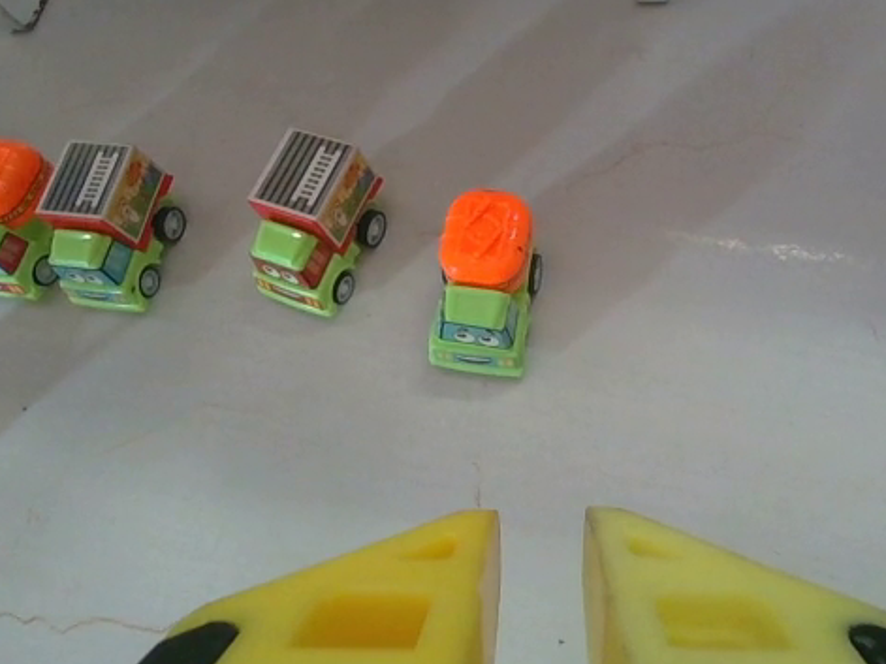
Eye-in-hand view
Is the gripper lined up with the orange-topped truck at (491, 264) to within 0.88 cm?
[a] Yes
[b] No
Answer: b
